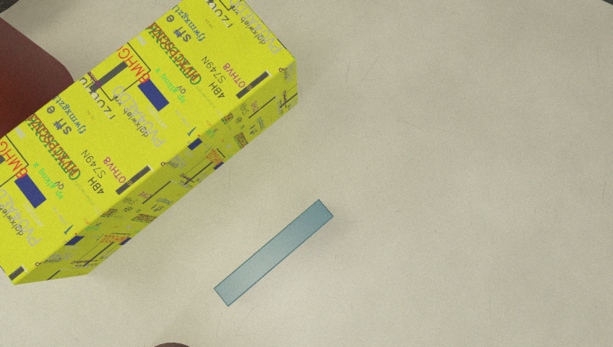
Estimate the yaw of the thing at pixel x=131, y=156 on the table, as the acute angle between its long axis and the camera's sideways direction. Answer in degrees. Approx. 40 degrees.
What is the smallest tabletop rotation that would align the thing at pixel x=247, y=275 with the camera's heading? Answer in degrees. Approx. 48 degrees.
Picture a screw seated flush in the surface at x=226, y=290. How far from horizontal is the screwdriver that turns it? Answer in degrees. Approx. 90 degrees.
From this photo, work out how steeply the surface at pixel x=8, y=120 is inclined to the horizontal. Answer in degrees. Approx. 90 degrees.
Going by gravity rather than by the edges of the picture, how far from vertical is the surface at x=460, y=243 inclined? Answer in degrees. Approx. 90 degrees.
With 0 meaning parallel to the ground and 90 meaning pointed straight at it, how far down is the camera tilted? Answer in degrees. Approx. 82 degrees.
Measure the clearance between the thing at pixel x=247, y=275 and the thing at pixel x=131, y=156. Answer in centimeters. Approx. 7 centimetres.
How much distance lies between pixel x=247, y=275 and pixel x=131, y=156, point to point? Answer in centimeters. Approx. 11 centimetres.
